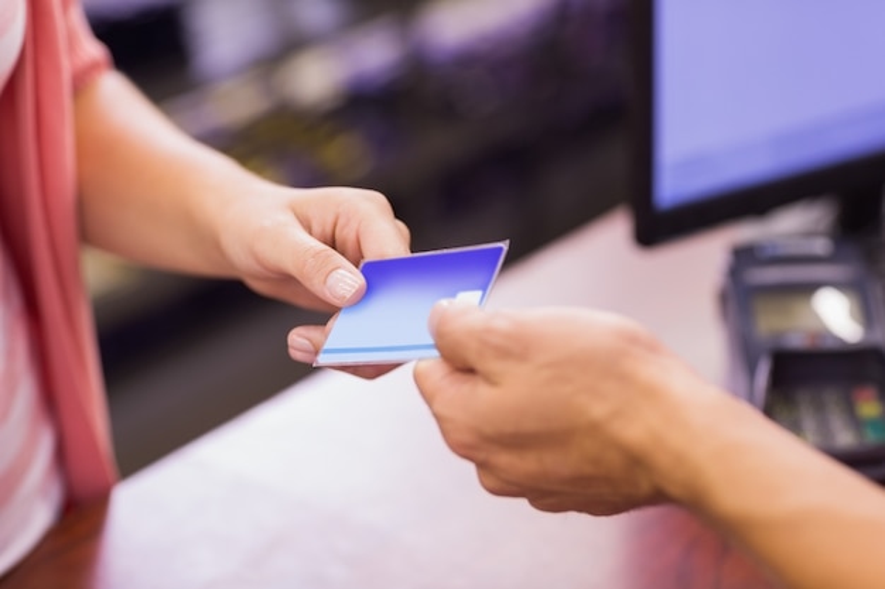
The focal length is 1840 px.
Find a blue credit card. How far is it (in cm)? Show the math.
Location: (407, 304)
Endpoints: (314, 365), (508, 242)
Span in the image = √((508 - 314)² + (365 - 242)²) = 230 px
True span ≈ 8.3 cm
Distance = focal length × true span / span in the image = 1840 × 8.3 / 230 = 66.4 cm
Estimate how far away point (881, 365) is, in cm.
85.5
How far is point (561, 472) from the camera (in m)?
0.645
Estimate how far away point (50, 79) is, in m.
0.822
